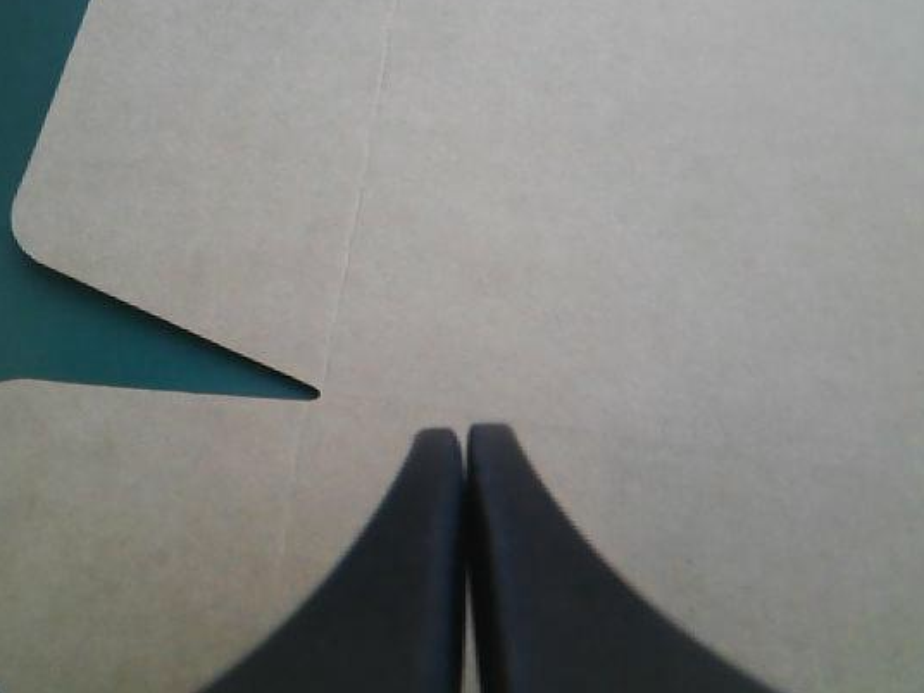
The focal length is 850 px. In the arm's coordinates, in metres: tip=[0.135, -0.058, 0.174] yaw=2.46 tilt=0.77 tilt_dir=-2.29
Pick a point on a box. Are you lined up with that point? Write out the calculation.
Box: pixel (635, 206)
Spot straight below the gripper: (449, 555)
Offset right in the picture ≈ 0.057 m
Offset up in the picture ≈ 0.098 m
Picture right, in the arm's axes = (cos(yaw), sin(yaw)) = (cos(2.46), sin(2.46)) = (-0.777, 0.630)
Picture up, in the arm's axes = (-sin(yaw), cos(yaw)) = (-0.630, -0.777)
Move = offset right * picture right + offset up * picture up = 0.057 * (-0.777, 0.630) + 0.098 * (-0.630, -0.777) = (-0.106, -0.040) m
Goal = tip + move = (0.135, -0.058) + (-0.106, -0.040) = (0.029, -0.098) m
Distance to move = sqrt((-0.106)^2 + (-0.040)^2) = 0.113 m
Lined up (within 0.02 m)? 0.113 >= 0.02, so no
